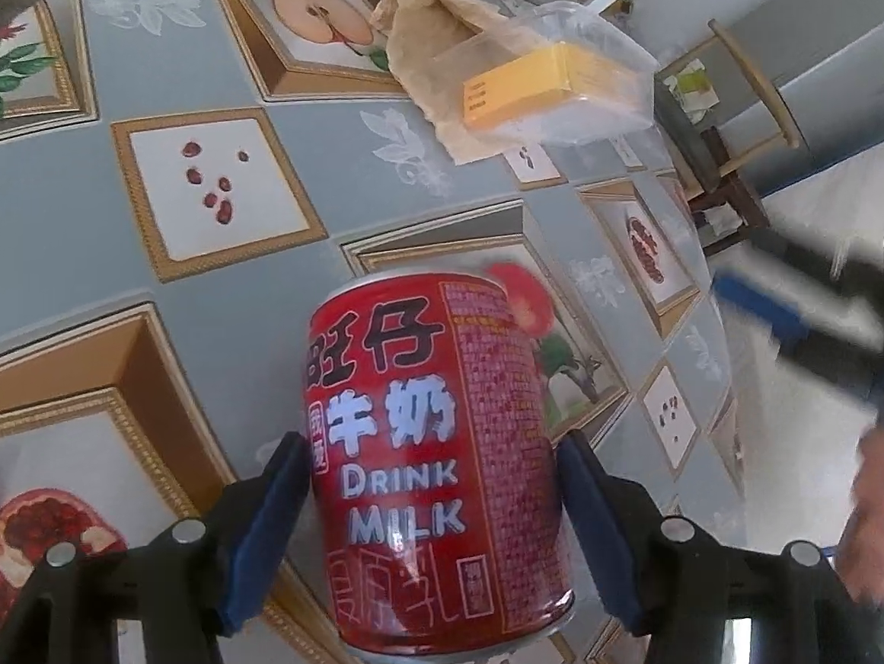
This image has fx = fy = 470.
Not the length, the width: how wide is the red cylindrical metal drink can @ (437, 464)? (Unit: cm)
5.8

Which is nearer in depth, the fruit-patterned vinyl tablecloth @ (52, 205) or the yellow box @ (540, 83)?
fruit-patterned vinyl tablecloth

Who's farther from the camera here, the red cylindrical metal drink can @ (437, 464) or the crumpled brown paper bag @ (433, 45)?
crumpled brown paper bag

